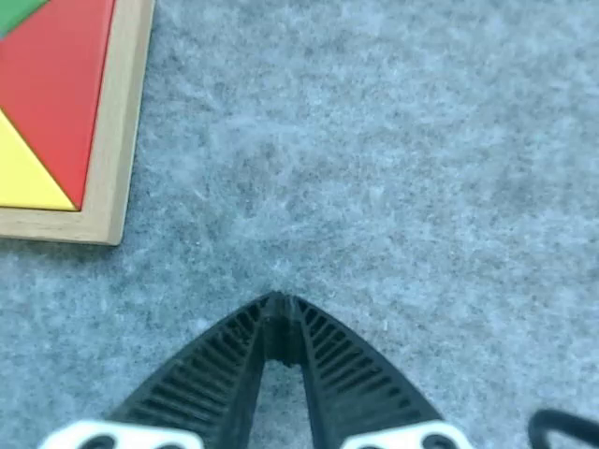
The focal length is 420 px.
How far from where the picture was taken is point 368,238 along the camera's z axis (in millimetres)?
132

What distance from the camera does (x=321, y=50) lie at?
142mm

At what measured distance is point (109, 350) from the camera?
0.436 ft

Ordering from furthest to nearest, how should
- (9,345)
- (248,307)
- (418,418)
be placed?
(9,345)
(248,307)
(418,418)

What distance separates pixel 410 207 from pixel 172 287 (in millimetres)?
79

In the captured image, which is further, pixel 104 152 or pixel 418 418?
pixel 104 152

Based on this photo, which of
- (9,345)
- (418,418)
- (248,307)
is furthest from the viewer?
(9,345)

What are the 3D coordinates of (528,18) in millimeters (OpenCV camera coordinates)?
(72, -68, 138)

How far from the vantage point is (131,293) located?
0.14 meters

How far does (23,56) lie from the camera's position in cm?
14.0

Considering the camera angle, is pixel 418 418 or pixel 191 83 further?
pixel 191 83

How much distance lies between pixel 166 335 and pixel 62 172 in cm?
6.1

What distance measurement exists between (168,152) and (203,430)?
92mm

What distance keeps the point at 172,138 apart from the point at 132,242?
37mm

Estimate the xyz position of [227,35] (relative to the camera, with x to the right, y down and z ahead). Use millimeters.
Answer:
(-28, -65, 146)

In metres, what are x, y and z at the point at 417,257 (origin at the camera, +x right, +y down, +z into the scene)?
(0.033, 0.010, 0.130)

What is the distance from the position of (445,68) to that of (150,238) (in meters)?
0.11

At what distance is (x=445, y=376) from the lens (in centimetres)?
12.5

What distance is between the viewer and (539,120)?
0.436ft

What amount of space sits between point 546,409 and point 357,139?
97mm

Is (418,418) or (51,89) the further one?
(51,89)

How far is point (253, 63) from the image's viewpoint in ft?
0.47

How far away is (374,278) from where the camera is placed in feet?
0.43
